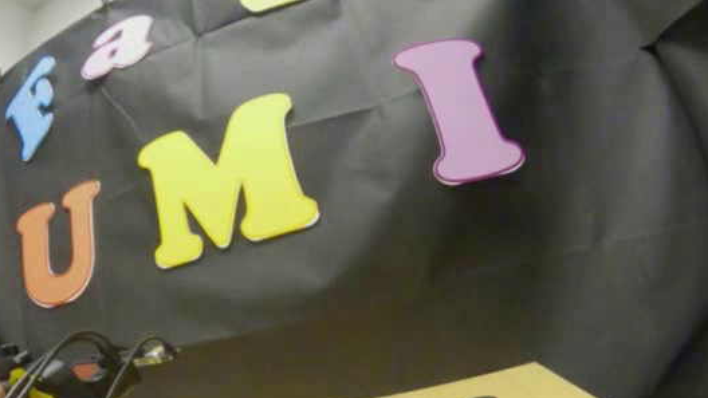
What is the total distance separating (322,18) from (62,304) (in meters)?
0.766

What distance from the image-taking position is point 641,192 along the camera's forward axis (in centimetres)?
57.9

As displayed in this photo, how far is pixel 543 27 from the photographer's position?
64.2 cm

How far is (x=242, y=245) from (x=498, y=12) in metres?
0.629

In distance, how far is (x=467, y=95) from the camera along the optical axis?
2.145 ft

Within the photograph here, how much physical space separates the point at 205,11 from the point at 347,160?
18.85 inches

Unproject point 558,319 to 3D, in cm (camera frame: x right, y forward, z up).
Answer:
(31.7, 58.1, -19.5)

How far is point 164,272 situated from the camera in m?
0.665

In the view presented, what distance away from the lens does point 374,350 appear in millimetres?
593

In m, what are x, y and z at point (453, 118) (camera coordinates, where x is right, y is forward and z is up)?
(0.151, 0.643, 0.146)

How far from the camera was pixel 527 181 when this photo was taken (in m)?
0.623

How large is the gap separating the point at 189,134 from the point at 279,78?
18.4 cm

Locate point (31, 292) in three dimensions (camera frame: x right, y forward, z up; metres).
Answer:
(-0.638, 0.652, -0.162)

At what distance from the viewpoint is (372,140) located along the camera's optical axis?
0.652m

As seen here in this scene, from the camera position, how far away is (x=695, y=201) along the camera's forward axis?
0.557 m

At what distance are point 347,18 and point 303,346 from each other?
0.636 m

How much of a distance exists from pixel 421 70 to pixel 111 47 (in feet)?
2.148

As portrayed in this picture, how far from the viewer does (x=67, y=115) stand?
752 millimetres
